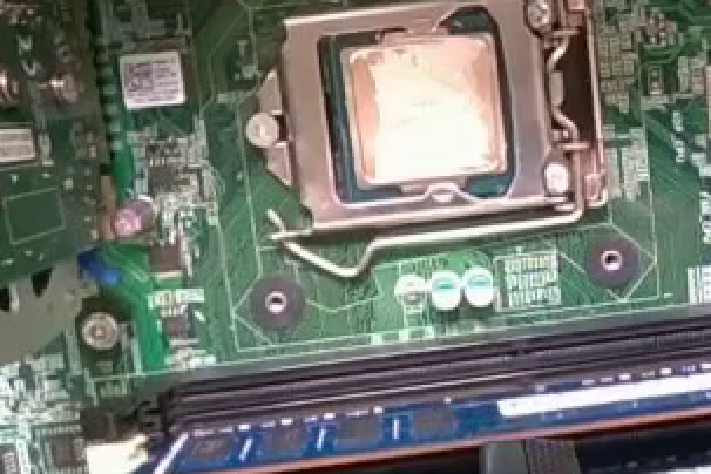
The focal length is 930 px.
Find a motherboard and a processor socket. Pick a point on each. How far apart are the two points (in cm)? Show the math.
Motherboard: pixel (334, 3), depth ≈ 19.6 cm
Processor socket: pixel (447, 109), depth ≈ 19.7 cm
Difference in the image plane ≈ 3.3 cm
Depth difference = 19.7 - 19.6 = 0.1 cm
Distance = √(difference in the image plane² + depth difference²) = √(3.3² + 0.1²) = 3.3 cm
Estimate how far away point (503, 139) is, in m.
0.199
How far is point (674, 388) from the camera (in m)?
0.190
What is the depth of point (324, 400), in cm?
20.3
